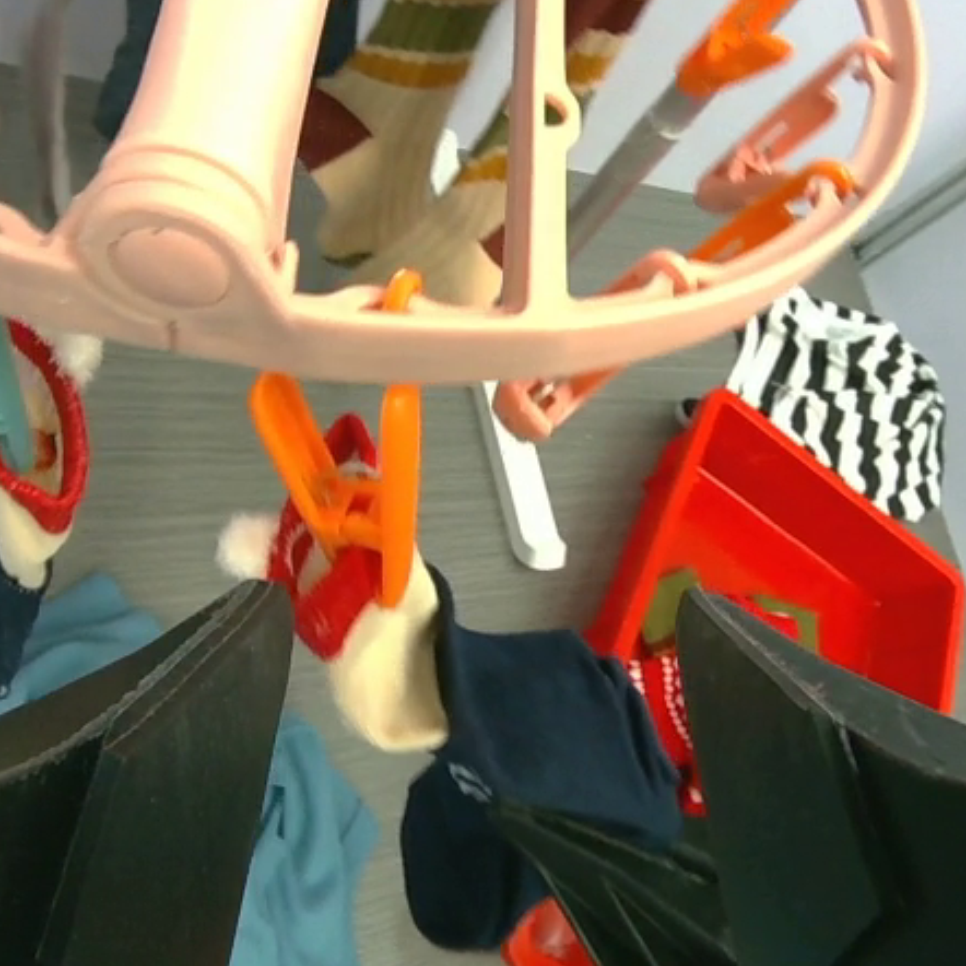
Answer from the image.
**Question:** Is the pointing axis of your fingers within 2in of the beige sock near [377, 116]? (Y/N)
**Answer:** N

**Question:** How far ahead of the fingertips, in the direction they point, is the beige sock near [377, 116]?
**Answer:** 34.5cm

